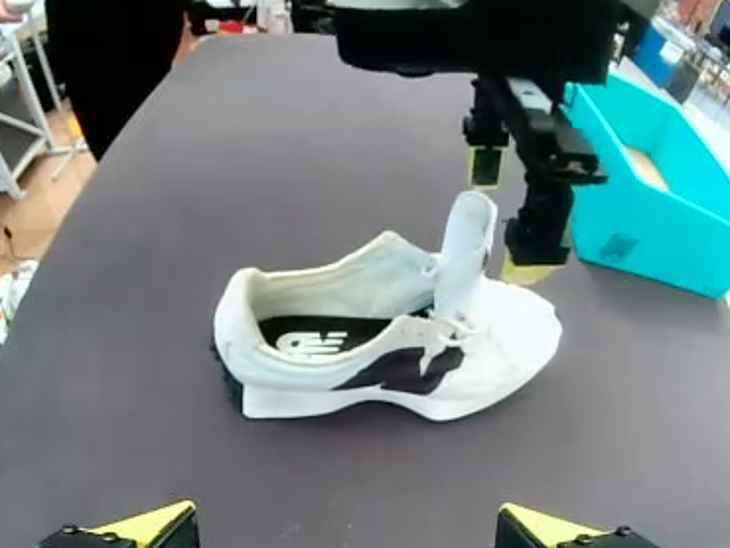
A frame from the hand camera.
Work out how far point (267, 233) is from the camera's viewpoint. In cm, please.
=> 43.2
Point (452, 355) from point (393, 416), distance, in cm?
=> 7.7
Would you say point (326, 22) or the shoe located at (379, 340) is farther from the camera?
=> point (326, 22)
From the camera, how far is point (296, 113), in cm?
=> 58.6
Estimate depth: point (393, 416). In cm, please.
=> 32.5
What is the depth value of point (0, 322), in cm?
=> 70.4
